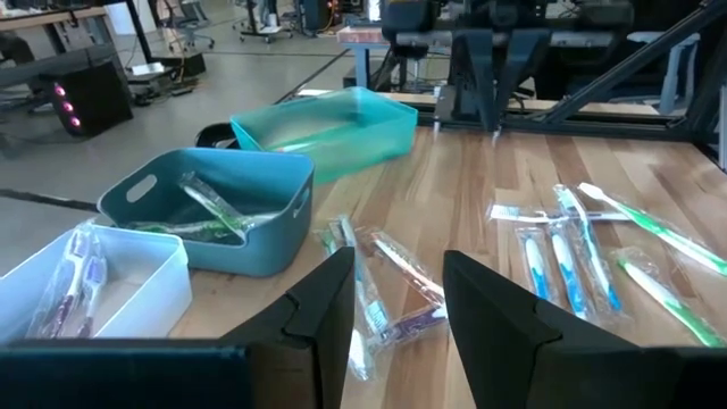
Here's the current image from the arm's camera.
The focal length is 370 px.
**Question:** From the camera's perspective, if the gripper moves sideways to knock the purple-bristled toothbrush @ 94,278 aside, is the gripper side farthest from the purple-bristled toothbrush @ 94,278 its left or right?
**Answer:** right

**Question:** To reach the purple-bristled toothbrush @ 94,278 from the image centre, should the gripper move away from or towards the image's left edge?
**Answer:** towards

